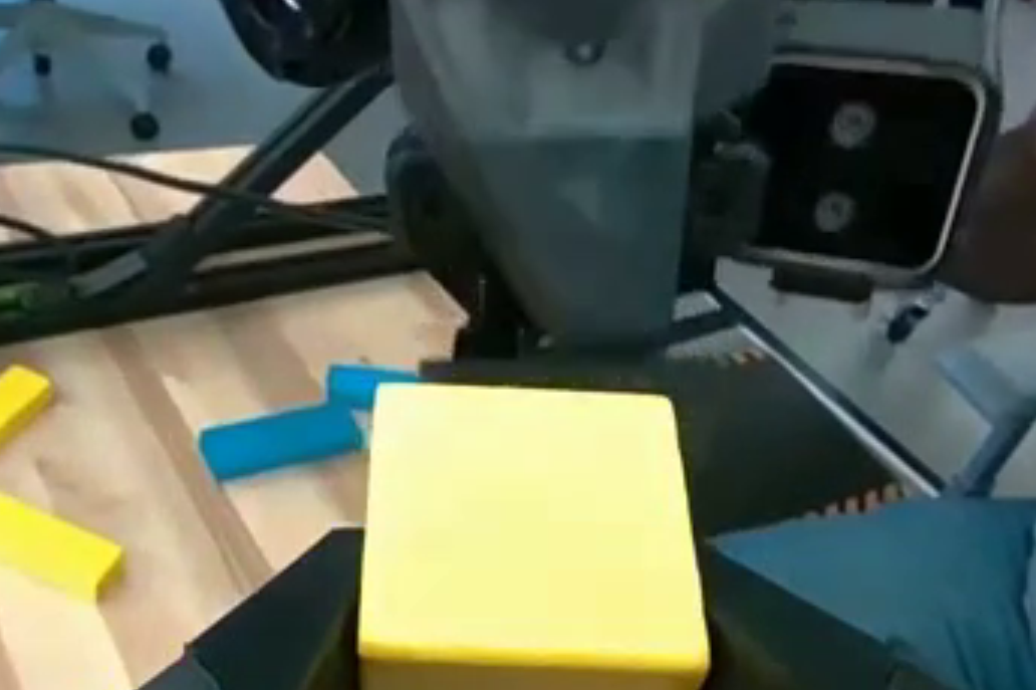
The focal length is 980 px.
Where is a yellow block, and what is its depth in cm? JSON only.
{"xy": [534, 655], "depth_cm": 8.1}
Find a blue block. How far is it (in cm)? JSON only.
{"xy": [305, 435], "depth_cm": 56.9}
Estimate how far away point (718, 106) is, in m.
0.142
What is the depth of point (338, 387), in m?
0.606
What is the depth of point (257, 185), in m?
0.593
